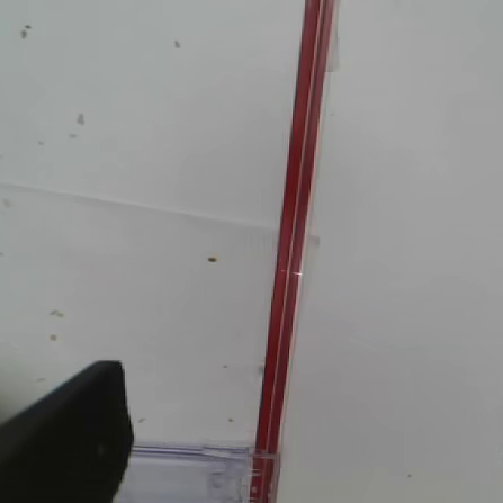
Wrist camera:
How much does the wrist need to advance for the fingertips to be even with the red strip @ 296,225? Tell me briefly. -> The red strip @ 296,225 is 4.6 inches ahead.
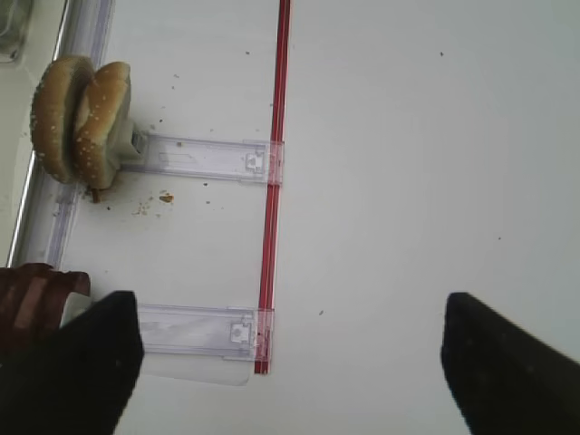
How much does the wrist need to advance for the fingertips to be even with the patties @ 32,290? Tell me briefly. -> The patties @ 32,290 is 5.5 inches ahead.
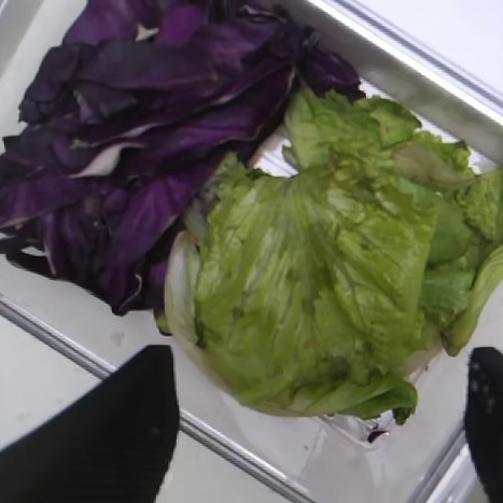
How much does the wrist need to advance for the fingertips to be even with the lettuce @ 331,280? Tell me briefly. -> The lettuce @ 331,280 is 2.5 inches ahead.
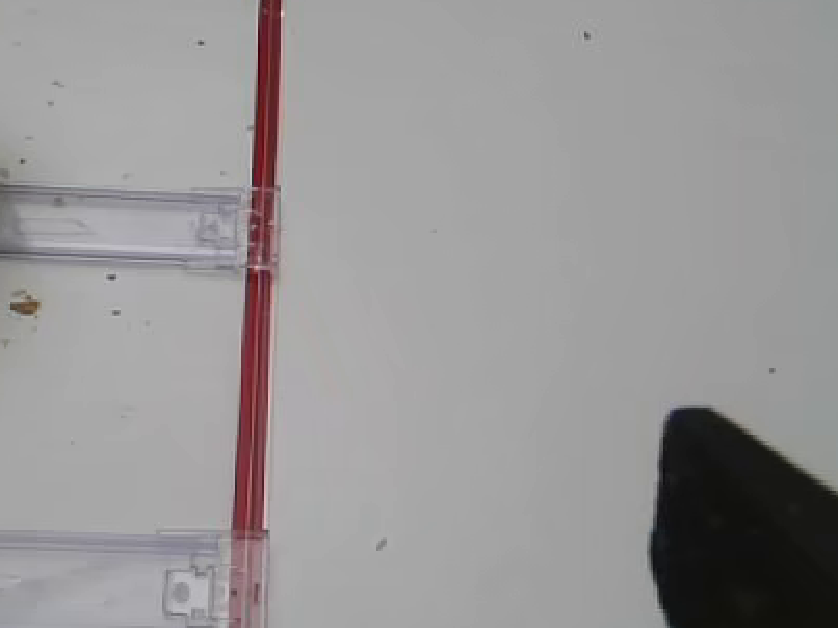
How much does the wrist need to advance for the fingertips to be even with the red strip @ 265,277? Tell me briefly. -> The red strip @ 265,277 is 10.2 inches ahead.
